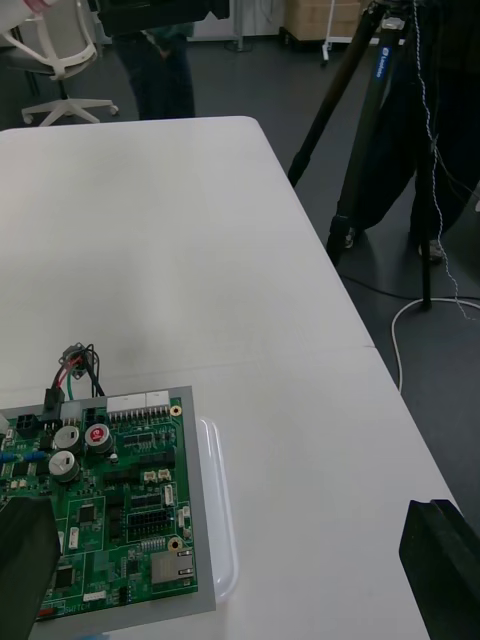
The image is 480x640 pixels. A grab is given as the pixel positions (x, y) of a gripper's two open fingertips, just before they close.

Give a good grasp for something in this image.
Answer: [[173, 534], [178, 604]]

